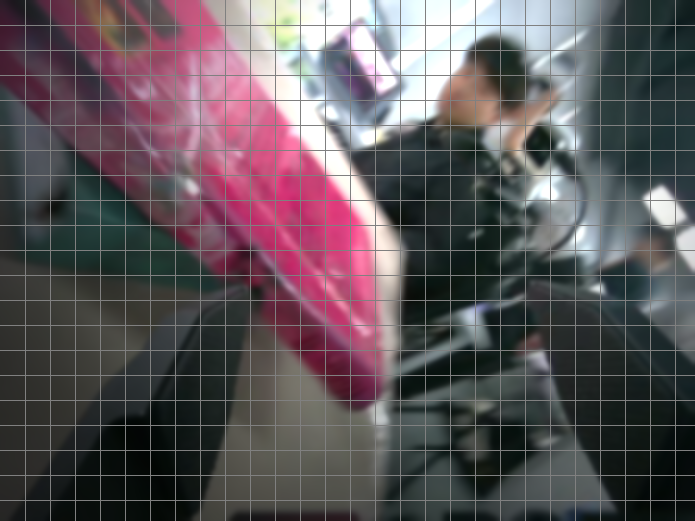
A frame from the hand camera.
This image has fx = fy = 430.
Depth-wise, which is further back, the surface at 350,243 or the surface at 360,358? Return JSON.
{"estimate": "surface at 350,243"}
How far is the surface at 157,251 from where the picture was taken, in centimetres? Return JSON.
{"estimate_cm": 17.4}
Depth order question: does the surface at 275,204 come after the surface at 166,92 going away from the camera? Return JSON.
{"estimate": true}
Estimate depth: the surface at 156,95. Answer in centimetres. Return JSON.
{"estimate_cm": 15.9}
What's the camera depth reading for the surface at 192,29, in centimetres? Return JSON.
{"estimate_cm": 22.4}
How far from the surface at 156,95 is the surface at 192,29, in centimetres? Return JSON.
{"estimate_cm": 9.0}
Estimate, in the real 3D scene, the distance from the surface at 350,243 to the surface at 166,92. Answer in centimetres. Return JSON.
{"estimate_cm": 14.4}
